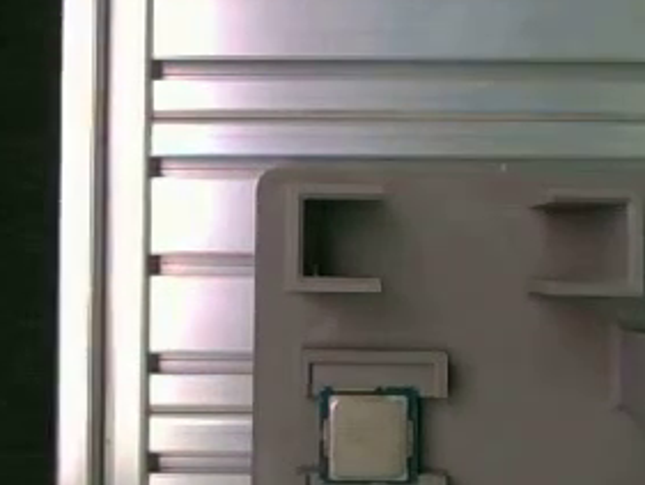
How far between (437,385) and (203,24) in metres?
0.173

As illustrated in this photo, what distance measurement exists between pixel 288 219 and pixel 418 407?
0.094m

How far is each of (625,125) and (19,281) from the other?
39.30 inches

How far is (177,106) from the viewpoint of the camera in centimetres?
37.1

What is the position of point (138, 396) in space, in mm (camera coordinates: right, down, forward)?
(-74, 62, 368)

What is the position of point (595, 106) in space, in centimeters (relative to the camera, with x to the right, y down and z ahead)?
(11.2, -5.6, 37.2)

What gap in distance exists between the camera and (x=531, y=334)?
1.193ft

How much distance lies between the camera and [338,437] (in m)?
0.349

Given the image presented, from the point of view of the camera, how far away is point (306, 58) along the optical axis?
0.371 m

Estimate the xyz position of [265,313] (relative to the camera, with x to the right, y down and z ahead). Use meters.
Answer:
(-0.023, 0.028, 0.363)

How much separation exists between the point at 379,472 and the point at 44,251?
95.1 centimetres

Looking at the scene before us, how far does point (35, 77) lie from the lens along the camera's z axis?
1.214 m

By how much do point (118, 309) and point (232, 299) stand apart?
47 millimetres

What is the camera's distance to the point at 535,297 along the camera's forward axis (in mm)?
364

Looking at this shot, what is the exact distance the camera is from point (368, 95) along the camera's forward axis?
371mm

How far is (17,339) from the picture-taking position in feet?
3.971

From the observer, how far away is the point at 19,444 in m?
1.209

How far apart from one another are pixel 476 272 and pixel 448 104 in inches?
2.73
